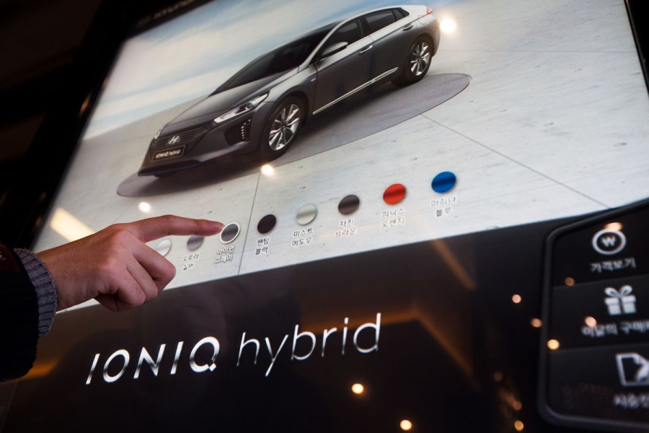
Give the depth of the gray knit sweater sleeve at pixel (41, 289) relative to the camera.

Roughly 88.7 cm.

